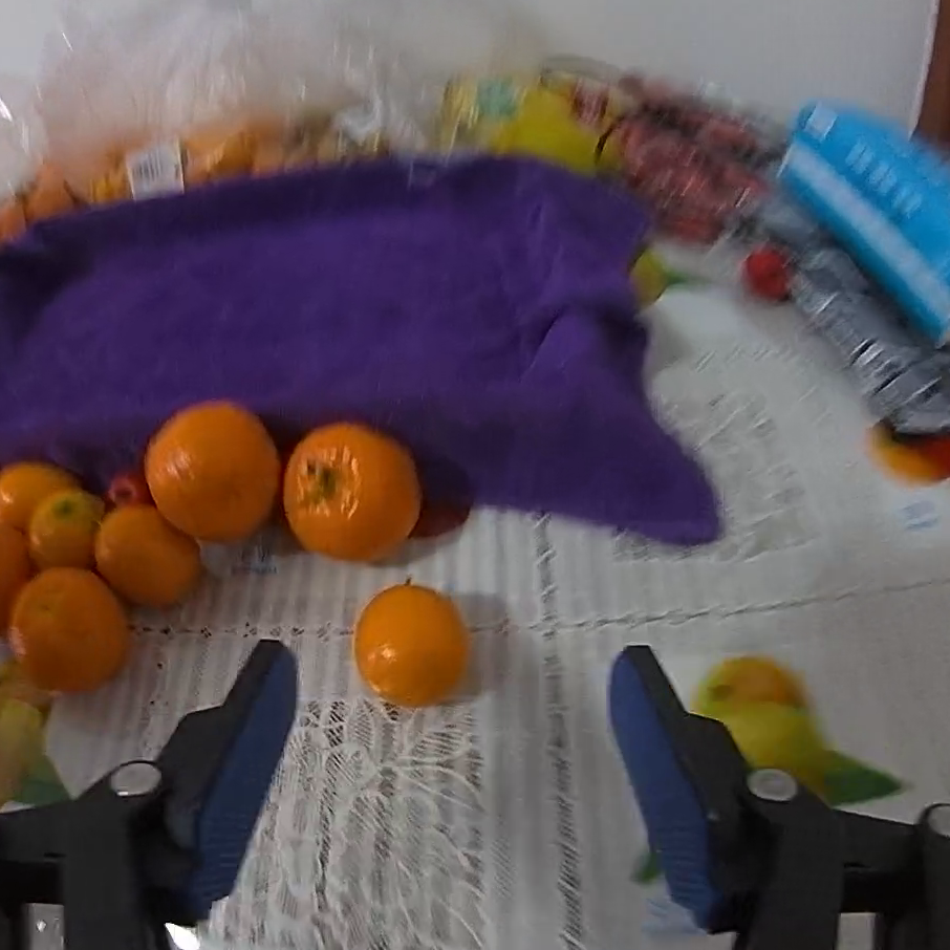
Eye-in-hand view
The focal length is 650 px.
Operator: If the two objects were slid sideways until they lined up along the camera's line of sight, which would be blocked from view, the smooth orange at pixel 353,491 or the red fruit at pixel 767,273?
Robot: The red fruit
Operator: Suppose you skip the red fruit at pixel 767,273 except when it is nearer the camera than the smooth orange at pixel 353,491. Do you skip the red fruit at pixel 767,273?
Robot: Yes
Operator: Would pushing the smooth orange at pixel 353,491 to the right, as seen from the camera, move it toward the small orange at pixel 68,632?
Robot: No
Operator: If you crop this photo from the top edge downward, is the red fruit at pixel 767,273 the last of the two to be cut away, compared with the small orange at pixel 68,632?
Robot: No
Operator: Looking from the camera, where would a wedge on the red fruit at pixel 767,273 stop it from drifting sideways into the smooth orange at pixel 353,491, left or right?
Robot: Left
Operator: A card covers exactly one half of the image, right or left. Which half must it be if the red fruit at pixel 767,273 is hidden?
Robot: Right
